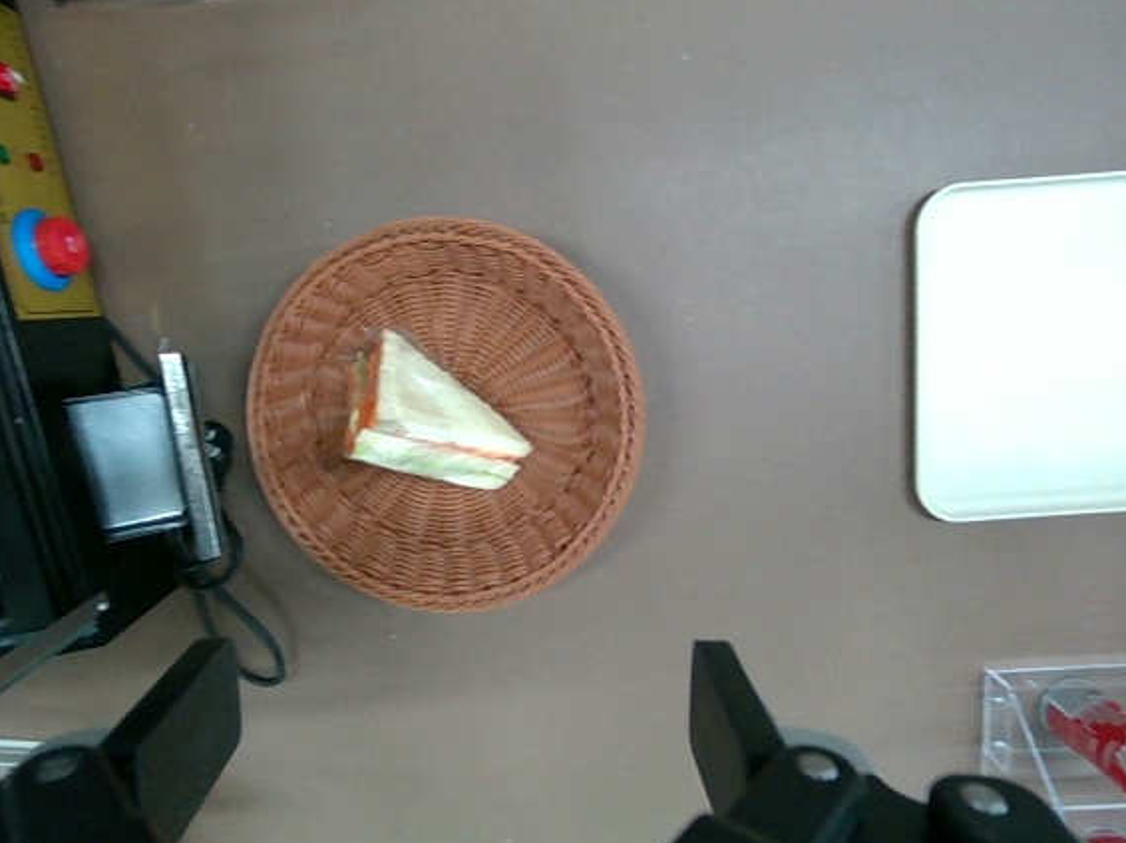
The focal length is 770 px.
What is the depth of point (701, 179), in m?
0.589
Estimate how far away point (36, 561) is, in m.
0.500
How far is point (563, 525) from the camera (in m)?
0.594
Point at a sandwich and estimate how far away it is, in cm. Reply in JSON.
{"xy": [428, 424], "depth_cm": 51.1}
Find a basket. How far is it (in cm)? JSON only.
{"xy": [554, 325], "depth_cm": 59.0}
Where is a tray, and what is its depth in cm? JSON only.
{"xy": [1041, 344], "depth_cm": 59.9}
